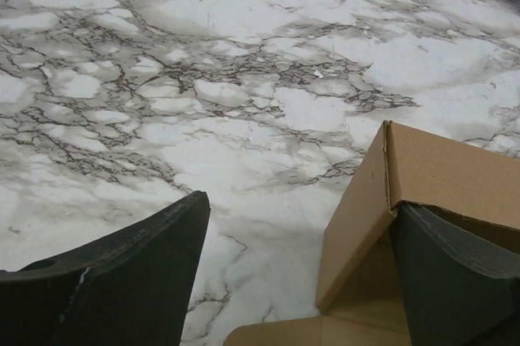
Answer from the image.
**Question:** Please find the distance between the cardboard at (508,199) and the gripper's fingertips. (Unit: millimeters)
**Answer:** About 85 millimeters.

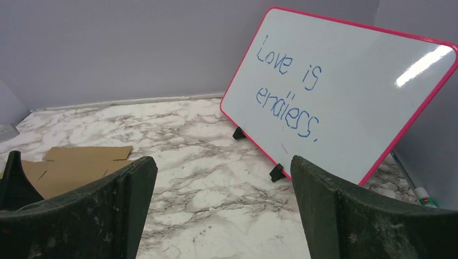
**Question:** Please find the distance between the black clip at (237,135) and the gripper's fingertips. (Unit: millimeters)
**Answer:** About 428 millimeters.

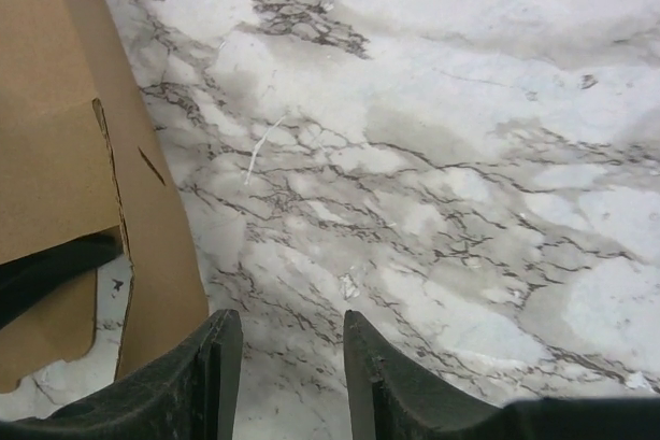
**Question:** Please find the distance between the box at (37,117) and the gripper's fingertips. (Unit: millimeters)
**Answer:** About 99 millimeters.

